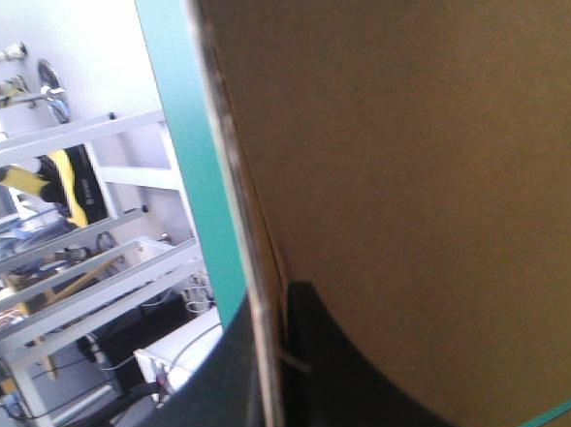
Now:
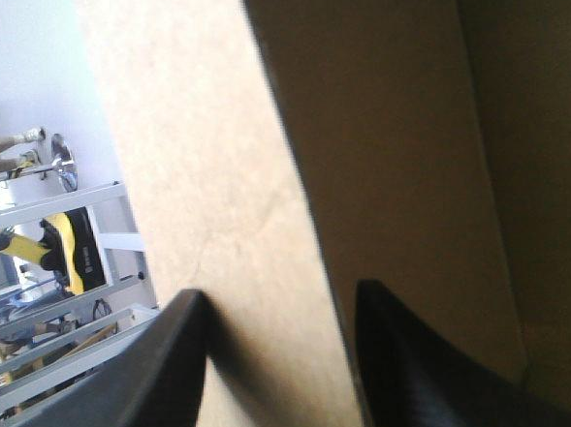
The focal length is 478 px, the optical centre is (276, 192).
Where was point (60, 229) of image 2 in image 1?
[57, 161]
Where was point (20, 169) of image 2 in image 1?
[8, 98]
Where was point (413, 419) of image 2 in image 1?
on the gripper
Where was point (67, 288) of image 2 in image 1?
[69, 219]
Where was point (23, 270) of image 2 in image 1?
[21, 199]
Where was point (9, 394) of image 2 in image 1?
[30, 328]
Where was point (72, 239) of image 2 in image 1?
[70, 171]
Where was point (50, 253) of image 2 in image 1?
[49, 185]
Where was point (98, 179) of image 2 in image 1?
[91, 110]
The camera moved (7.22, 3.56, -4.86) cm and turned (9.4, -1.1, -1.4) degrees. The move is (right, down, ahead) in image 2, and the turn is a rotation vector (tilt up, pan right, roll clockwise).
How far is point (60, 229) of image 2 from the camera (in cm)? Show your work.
Same point in image 1: (57, 161)
Lens distortion: small
With the camera's turn undone = (57, 161) rotated by (-9.4, 1.1, 1.4) degrees = (67, 234)
Disparity in x = 67 - 60 = 7 px, too small to triangulate
Depth ≈ 340.5 cm
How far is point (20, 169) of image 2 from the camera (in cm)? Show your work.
Same point in image 1: (8, 98)
Lens distortion: small
With the camera's turn undone = (8, 98) rotated by (-9.4, 1.1, 1.4) degrees = (26, 172)
Disparity in x = 26 - 20 = 6 px, too small to triangulate
Depth ≈ 418.2 cm
